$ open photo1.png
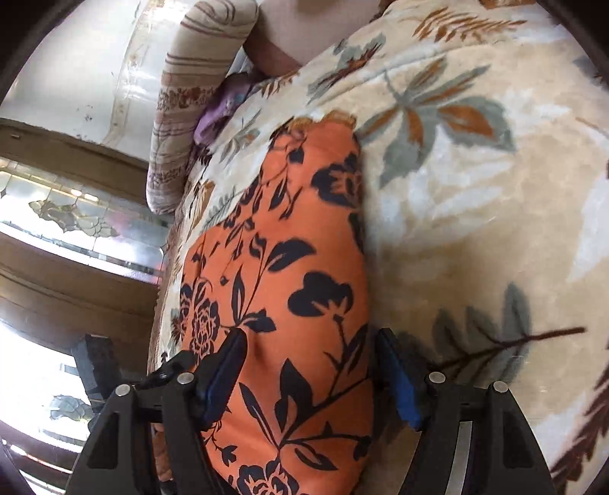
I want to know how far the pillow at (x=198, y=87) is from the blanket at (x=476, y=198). Straight line: 52.5 centimeters.
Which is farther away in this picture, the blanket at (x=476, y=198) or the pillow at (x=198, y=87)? The pillow sits farther back.
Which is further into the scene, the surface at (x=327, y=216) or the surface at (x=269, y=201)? The surface at (x=269, y=201) is further away.
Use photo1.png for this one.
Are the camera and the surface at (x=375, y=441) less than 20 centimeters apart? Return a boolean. True
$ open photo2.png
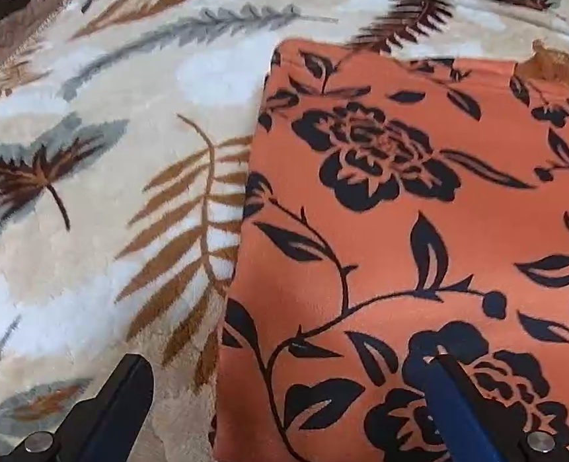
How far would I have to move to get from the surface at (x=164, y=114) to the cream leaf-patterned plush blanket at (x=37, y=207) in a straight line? Just about 10.5 centimeters.
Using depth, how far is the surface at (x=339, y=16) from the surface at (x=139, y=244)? Approximately 27.2 centimeters.
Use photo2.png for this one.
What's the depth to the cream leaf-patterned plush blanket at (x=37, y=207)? Estimated at 21.8 centimeters.
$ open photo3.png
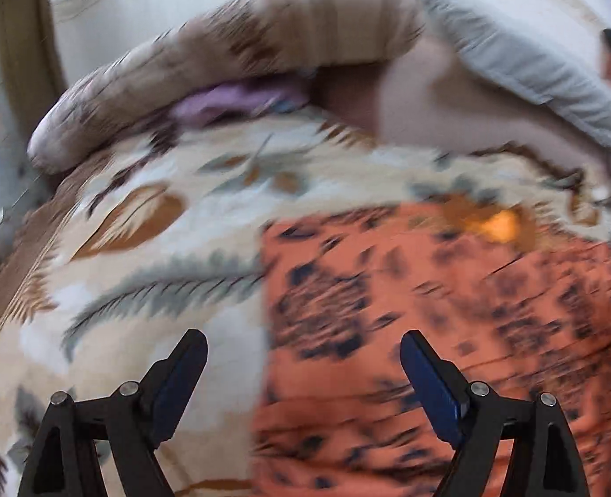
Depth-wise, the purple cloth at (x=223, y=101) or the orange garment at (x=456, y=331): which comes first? The orange garment is nearer the lens.
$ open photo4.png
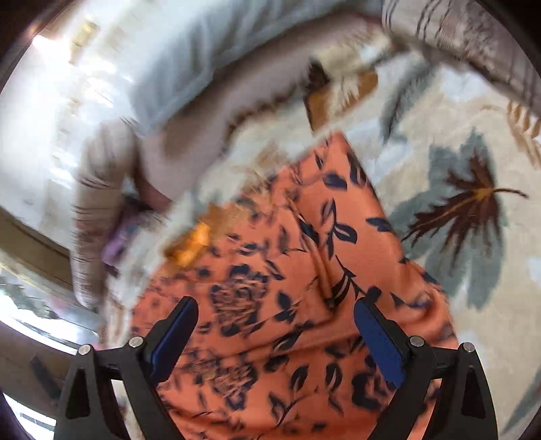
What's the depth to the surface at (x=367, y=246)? 13.4 centimeters, roughly.
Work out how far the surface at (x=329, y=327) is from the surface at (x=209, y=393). Approximately 15.8 centimeters.
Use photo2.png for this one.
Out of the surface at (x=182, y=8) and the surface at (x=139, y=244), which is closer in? It's the surface at (x=139, y=244).
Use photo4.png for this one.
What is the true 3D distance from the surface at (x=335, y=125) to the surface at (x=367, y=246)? Roughly 18.5 centimeters in a straight line.
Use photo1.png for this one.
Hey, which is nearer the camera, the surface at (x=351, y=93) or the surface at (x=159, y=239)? the surface at (x=351, y=93)
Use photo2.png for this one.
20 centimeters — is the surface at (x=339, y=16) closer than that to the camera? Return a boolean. False
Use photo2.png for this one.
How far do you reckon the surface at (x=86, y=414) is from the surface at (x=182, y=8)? Roughly 39.9 centimeters.
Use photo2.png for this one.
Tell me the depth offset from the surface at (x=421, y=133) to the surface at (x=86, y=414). Around -11.9 centimeters, I think.
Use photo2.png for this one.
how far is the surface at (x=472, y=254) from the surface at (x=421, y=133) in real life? 7.4 centimeters or so.
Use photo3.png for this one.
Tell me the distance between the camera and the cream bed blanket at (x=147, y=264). Roughly 24.7 centimeters.
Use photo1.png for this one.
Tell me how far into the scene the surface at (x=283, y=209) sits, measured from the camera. Roughly 13.8 centimeters.
